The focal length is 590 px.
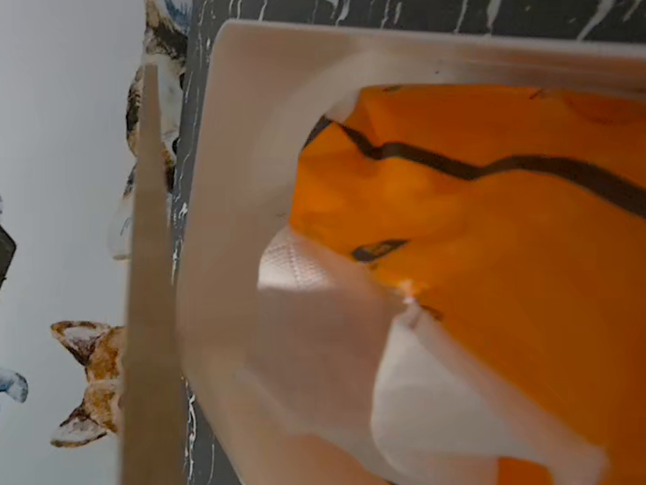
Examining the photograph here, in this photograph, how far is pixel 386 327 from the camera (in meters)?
0.135

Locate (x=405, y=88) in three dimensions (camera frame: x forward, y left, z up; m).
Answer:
(0.181, -0.020, 0.040)

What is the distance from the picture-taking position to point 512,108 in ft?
0.480

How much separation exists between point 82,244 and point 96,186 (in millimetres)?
60

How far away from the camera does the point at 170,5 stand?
1.932 feet

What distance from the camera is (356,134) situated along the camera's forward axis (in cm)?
18.7

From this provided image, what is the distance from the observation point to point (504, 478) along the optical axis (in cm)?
12.5

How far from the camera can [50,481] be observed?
2.016 ft

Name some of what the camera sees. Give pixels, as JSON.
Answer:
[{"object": "lid", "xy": [147, 376]}]

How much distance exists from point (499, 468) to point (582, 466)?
19 mm

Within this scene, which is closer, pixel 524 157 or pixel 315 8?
pixel 524 157

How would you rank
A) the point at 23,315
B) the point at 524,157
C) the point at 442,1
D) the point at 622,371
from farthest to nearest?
the point at 23,315 → the point at 442,1 → the point at 524,157 → the point at 622,371

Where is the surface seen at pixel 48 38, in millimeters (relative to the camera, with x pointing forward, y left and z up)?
(530, 263, 185)

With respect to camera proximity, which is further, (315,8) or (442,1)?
(315,8)

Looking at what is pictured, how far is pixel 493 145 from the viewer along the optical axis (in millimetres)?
143

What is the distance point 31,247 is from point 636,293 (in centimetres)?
56.3

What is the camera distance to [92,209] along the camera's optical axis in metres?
0.584

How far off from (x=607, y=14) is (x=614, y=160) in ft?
0.358
